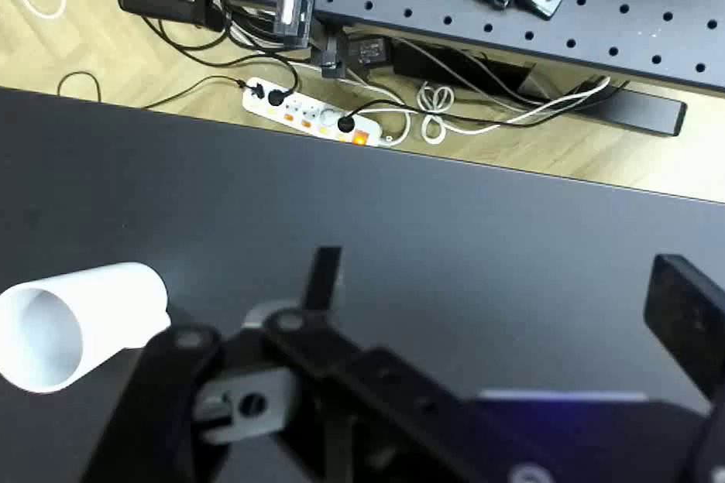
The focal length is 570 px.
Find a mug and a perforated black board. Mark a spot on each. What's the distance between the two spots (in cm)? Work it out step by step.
Mug: pixel (101, 316), depth ≈ 45.9 cm
Perforated black board: pixel (591, 11), depth ≈ 46.1 cm
Difference in the image plane ≈ 46.7 cm
Depth difference = 46.1 − 45.9 = 0.2 cm
Total distance = √(difference in the image plane² + depth difference²) = √(46.7² + 0.2²) = 46.7 cm
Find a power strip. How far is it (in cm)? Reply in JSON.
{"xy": [310, 114], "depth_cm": 133.3}
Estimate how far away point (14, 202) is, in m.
0.56
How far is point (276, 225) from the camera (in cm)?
52.7
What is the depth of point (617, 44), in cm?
46.0
